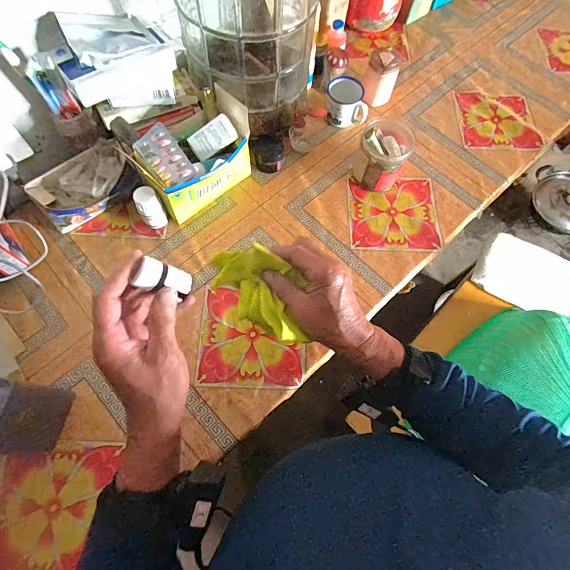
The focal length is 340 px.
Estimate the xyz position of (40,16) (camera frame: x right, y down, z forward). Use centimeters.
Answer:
(-31.0, -34.1, 43.6)

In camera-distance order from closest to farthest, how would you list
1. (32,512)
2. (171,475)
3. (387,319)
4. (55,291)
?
(171,475) < (32,512) < (55,291) < (387,319)

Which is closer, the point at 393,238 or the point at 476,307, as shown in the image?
the point at 393,238

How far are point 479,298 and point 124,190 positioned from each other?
1.035 m

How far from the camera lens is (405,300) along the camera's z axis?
1495mm

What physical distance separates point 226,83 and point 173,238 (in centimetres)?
24.7

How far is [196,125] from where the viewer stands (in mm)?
538

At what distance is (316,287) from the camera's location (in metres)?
0.379

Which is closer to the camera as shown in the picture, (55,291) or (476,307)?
(55,291)

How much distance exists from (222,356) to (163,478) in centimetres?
19.6

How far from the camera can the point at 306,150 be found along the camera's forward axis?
2.076ft

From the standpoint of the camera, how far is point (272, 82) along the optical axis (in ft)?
1.654

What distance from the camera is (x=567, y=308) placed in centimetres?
110.2

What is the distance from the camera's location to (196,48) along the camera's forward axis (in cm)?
49.9

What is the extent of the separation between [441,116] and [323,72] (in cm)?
24.4

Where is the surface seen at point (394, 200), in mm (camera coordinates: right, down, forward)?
(192, -147, 601)

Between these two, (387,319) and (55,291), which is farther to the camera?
(387,319)

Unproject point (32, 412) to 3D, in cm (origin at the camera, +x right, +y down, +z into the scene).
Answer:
(-33.2, 16.8, 45.3)

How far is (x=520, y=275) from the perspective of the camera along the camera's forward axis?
1.139m

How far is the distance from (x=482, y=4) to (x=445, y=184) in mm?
529

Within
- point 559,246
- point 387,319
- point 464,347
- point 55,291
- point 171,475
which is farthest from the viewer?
point 559,246

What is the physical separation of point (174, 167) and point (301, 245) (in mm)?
233

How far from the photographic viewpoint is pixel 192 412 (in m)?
0.469
